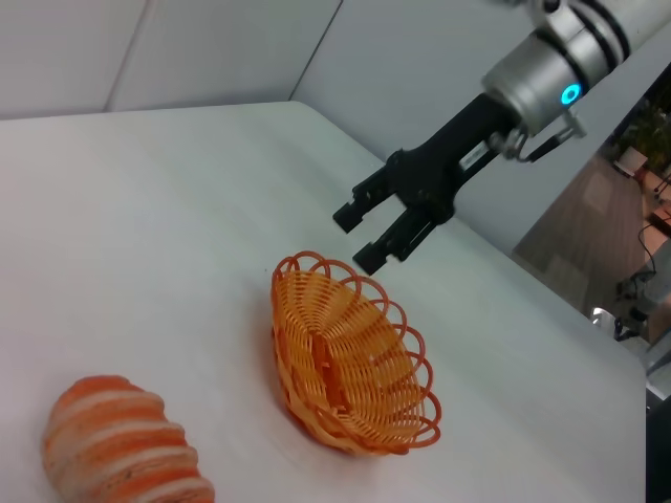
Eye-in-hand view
Is the point at (x=358, y=410) nearer to the camera than the point at (x=586, y=398), or the other way round?
Answer:
The point at (x=358, y=410).
I need the depth offset of the point at (x=651, y=353) relative to the point at (x=267, y=200), please. Answer in mm. Roughly is fine.
Answer:
1353 millimeters.
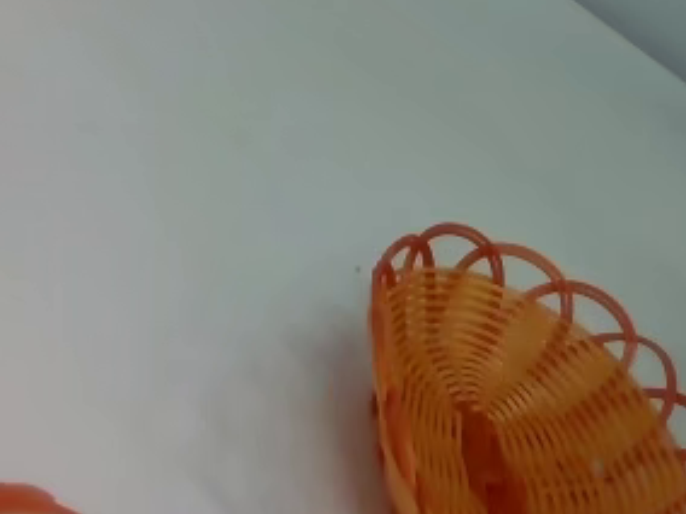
Is the point at (x=670, y=184) nearer to the camera than the point at (x=334, y=329), or the other way round?
Answer:
The point at (x=334, y=329).
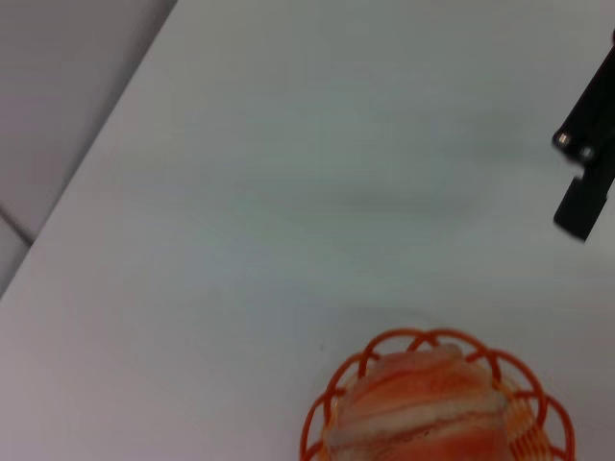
Is the point at (x=360, y=133) nearer to the camera than the point at (x=472, y=272), or the other way round?
Answer:
The point at (x=472, y=272).
